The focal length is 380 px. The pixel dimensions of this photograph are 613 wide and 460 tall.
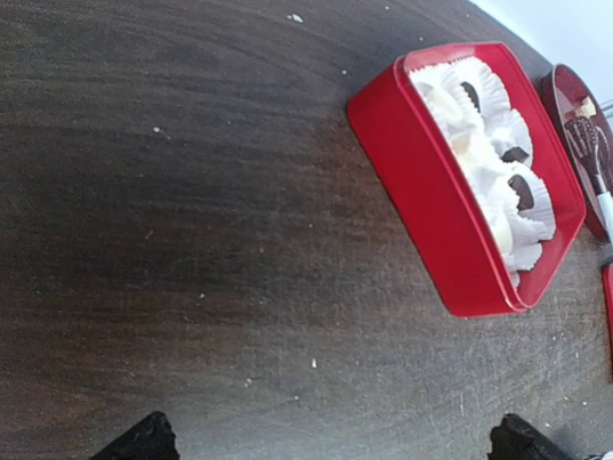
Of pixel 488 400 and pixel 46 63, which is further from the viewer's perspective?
pixel 488 400

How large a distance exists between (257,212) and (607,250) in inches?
21.41

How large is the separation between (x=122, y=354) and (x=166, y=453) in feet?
0.278

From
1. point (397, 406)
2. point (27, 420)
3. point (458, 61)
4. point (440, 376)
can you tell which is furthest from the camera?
point (458, 61)

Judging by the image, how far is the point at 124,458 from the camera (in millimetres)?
69

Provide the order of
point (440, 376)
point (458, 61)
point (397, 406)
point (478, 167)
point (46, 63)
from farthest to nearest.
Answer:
point (458, 61) > point (478, 167) > point (440, 376) > point (397, 406) > point (46, 63)

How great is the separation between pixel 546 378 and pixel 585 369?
109mm

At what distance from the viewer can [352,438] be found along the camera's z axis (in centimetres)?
20.1

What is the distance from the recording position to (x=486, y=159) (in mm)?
283

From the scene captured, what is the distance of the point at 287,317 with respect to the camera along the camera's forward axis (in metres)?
0.202

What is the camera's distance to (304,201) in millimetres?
224

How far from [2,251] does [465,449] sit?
0.318m

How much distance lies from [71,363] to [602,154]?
688 millimetres

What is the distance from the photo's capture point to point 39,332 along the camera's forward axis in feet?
0.466

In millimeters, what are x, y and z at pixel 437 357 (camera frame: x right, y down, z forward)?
(90, 88, 246)

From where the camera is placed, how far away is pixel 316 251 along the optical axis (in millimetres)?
220

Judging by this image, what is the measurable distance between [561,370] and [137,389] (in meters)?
0.392

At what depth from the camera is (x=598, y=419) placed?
0.360m

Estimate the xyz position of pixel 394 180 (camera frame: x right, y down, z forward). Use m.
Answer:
(0.057, -0.032, 0.246)

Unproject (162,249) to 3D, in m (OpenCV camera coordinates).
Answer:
(-0.070, 0.009, 0.180)

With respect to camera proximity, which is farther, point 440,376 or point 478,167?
point 478,167

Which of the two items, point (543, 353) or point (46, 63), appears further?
point (543, 353)

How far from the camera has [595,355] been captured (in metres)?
0.375
